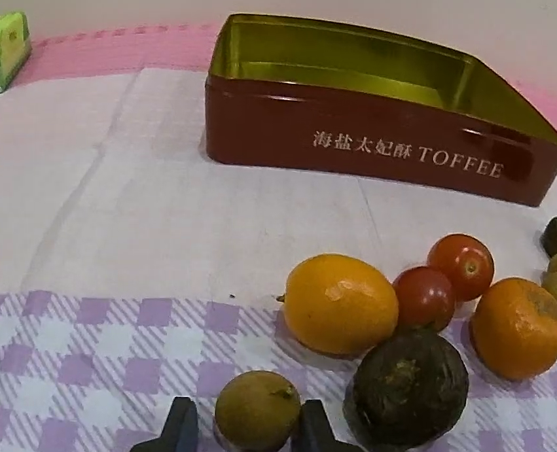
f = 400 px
the spot at pixel (203, 277) observed depth: 15.9 cm
camera range to the spot at pixel (277, 50): 34.3 cm
shallower of the spot at pixel (397, 46) and the spot at pixel (52, 21): the spot at pixel (397, 46)
distance from the spot at pixel (52, 21) to the spot at pixel (203, 277): 46.4 cm
